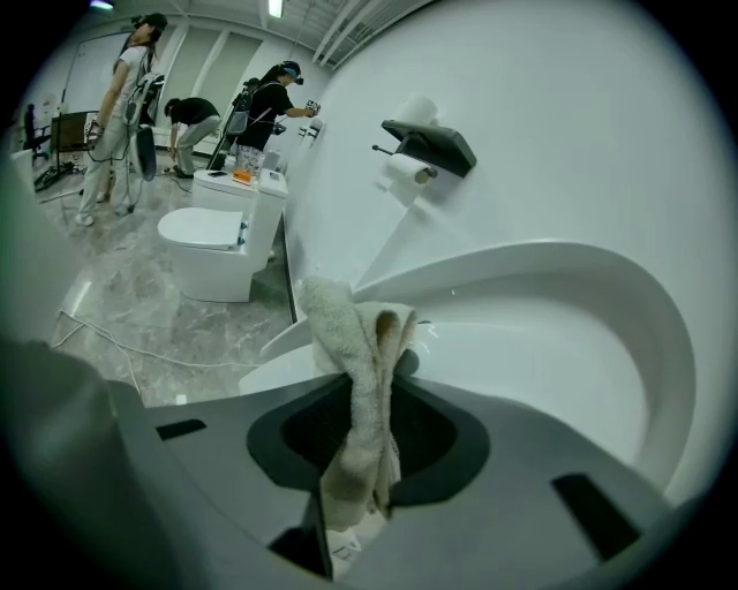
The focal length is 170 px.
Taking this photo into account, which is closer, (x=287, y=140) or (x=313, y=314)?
(x=313, y=314)

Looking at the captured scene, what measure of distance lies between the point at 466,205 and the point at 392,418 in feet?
1.198

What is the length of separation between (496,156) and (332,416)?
45.1 centimetres

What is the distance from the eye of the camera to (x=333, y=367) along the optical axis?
4.14 inches

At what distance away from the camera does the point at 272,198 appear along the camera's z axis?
59.3cm

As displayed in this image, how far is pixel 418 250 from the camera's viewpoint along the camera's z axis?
37.9 centimetres

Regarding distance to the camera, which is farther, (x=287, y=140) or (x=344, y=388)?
(x=287, y=140)

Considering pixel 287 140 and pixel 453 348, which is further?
pixel 287 140

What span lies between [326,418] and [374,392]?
0.029 metres

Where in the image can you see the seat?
(204, 228)

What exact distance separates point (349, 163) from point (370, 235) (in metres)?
0.530

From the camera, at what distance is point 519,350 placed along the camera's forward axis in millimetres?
88

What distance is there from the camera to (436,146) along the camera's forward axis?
1.036 ft

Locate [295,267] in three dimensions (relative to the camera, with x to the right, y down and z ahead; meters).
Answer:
(-0.498, -0.165, 1.105)

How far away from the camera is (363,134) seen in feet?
2.086

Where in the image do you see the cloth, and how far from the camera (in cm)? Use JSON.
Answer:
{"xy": [360, 382], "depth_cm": 8.9}

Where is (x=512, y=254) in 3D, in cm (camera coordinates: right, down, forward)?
(9.7, -2.6, 9.8)

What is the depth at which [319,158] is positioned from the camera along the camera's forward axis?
43.06 inches

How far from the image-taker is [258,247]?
0.713m
